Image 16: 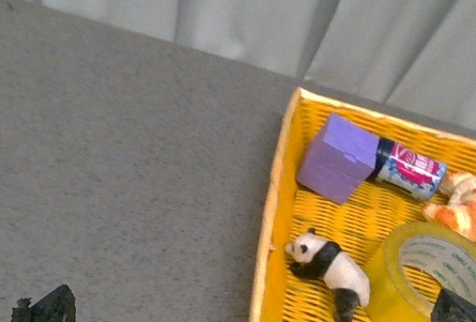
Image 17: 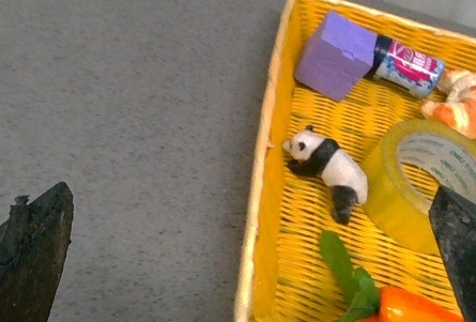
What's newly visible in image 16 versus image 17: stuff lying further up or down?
Up.
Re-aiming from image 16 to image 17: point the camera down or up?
Down.
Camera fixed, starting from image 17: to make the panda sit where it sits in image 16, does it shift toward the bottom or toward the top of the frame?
Toward the bottom.
